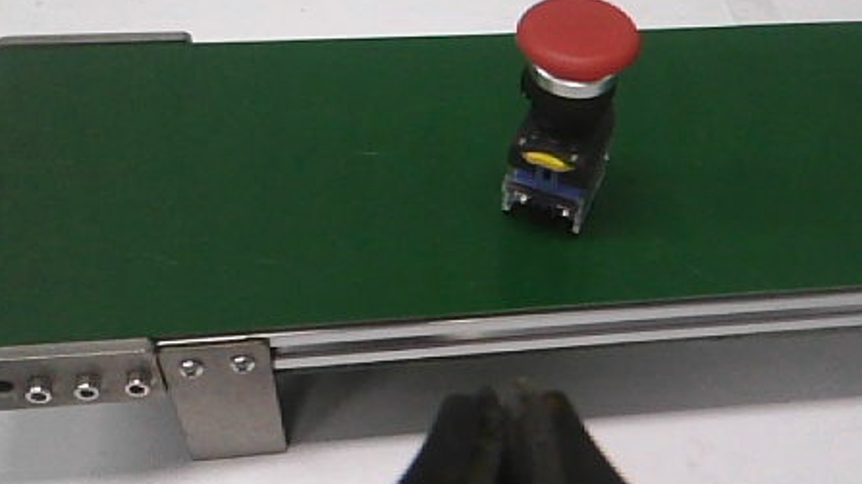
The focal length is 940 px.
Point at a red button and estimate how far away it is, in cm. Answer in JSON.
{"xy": [581, 39], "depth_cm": 28.5}
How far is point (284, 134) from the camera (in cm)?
36.1
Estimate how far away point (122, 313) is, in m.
0.301
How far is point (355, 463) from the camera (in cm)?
34.9
